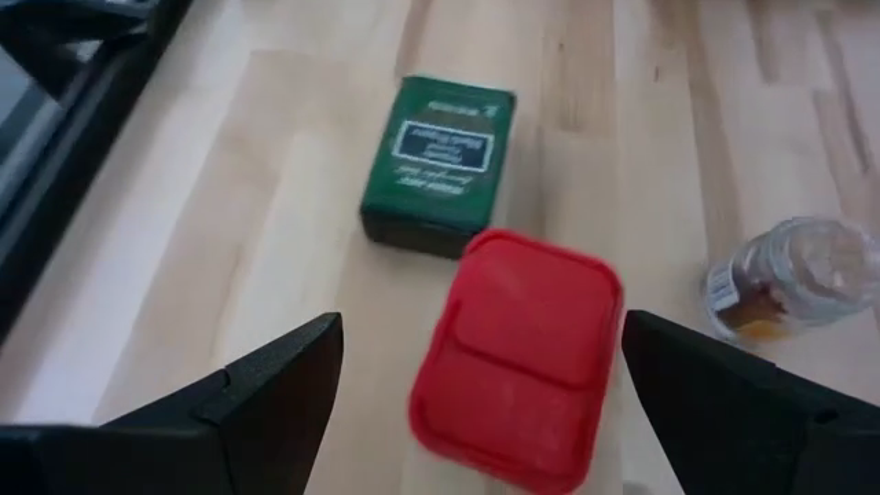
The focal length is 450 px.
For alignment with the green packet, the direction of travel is left.
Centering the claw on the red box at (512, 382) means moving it 7 mm to the right and 14 mm down.
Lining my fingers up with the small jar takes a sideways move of 115 mm to the right.
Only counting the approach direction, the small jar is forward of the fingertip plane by 48 mm.
